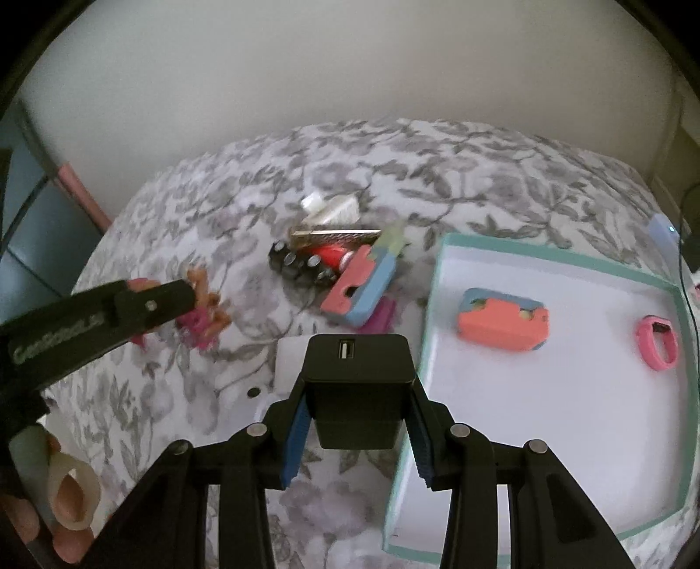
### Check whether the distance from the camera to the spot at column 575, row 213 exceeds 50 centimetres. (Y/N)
N

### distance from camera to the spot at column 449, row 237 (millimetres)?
203 millimetres

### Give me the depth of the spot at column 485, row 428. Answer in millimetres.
155 millimetres

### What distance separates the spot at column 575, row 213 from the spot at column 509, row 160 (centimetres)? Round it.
12 centimetres

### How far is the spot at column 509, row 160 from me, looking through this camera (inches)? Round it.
11 inches

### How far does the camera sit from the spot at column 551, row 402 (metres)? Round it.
0.15 metres

